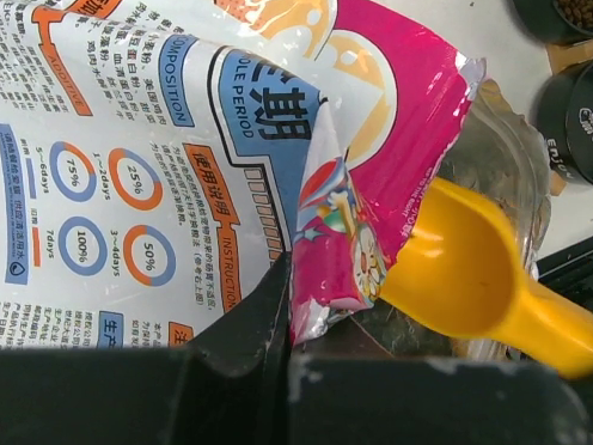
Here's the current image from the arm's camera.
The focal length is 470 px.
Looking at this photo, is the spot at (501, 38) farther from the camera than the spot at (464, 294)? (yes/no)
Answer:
yes
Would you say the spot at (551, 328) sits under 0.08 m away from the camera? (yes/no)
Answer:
no
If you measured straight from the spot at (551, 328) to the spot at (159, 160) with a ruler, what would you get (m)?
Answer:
0.158 m
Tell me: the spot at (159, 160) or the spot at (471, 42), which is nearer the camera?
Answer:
the spot at (159, 160)
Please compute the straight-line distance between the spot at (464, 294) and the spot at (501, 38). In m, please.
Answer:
0.351 m
